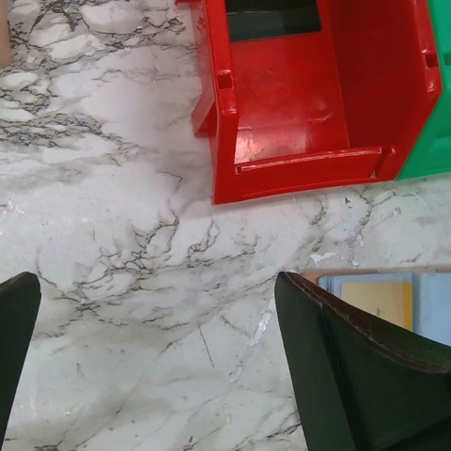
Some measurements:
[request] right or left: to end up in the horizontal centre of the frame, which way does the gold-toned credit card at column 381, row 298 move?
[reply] left
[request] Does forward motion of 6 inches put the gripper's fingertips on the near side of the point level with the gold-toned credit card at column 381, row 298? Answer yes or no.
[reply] no
